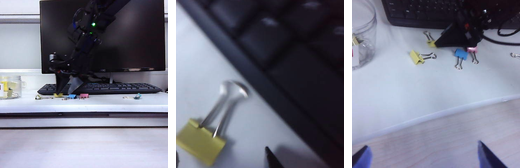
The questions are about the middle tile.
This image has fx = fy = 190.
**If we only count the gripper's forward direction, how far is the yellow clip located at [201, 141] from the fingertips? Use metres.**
0.010 metres

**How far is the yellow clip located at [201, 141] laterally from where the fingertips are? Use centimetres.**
left 1.3 centimetres

